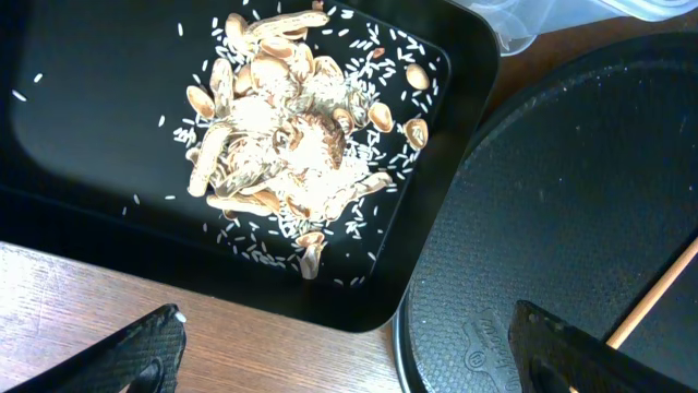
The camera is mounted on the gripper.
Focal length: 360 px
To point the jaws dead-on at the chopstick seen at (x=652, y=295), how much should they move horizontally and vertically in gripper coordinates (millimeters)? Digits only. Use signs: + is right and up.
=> 242, -121
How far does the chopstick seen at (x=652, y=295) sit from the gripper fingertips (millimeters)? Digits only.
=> 308
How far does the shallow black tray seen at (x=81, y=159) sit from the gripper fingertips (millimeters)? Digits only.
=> 199
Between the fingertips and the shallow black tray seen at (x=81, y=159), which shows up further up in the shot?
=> the shallow black tray seen at (x=81, y=159)
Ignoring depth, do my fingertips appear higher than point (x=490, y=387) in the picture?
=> yes
